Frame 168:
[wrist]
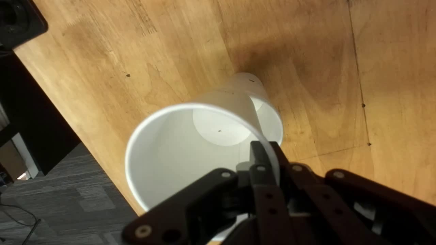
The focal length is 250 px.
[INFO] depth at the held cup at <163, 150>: 199 millimetres
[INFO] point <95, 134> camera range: 434 millimetres
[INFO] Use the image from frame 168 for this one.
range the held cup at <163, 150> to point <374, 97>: 299 millimetres
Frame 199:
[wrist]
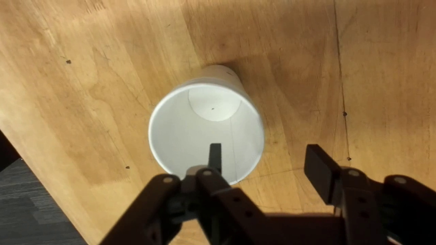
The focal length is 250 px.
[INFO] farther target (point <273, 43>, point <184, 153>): point <273, 43>
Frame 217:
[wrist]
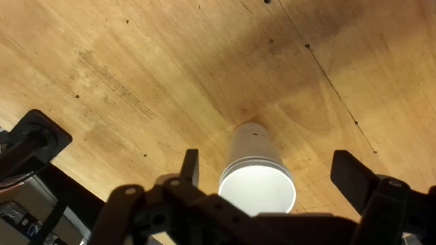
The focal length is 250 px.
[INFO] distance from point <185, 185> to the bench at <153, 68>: 272 millimetres
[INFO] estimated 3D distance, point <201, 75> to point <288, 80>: 123 millimetres
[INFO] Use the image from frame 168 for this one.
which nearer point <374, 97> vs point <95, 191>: point <374, 97>
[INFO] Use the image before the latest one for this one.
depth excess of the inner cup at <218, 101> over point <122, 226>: 202 millimetres
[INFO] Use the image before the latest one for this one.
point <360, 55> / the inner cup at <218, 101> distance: 164 millimetres
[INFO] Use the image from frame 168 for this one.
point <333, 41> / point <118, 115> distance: 334 millimetres
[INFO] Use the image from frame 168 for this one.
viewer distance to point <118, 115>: 409 millimetres
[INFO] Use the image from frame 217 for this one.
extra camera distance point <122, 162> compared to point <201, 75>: 87 millimetres
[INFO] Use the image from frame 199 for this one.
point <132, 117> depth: 329 millimetres
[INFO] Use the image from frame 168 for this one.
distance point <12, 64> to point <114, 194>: 1103 millimetres
